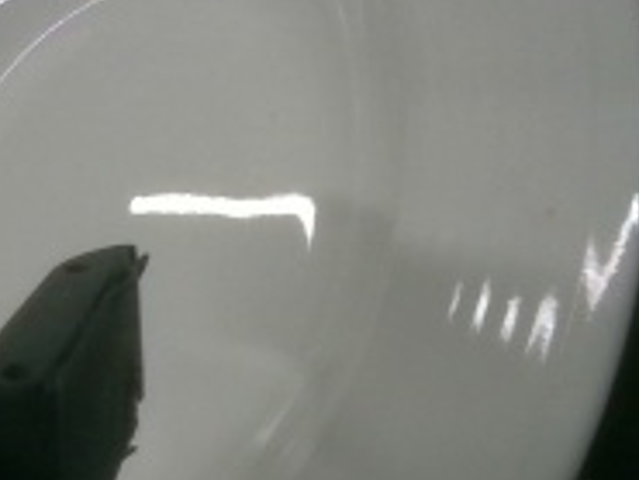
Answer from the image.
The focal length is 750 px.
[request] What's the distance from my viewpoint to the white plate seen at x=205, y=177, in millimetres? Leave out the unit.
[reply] 151
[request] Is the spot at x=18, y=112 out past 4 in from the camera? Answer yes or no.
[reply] Yes
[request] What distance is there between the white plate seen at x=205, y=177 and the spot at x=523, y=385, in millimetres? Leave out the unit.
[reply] 87
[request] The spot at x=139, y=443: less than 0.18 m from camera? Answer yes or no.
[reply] Yes
